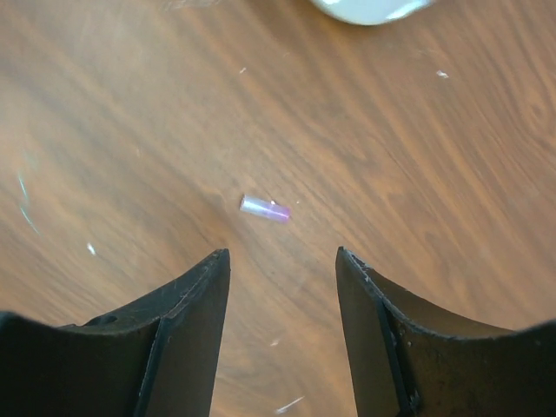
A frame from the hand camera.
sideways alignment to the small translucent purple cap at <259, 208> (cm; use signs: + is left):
+2
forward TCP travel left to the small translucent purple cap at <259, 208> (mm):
97
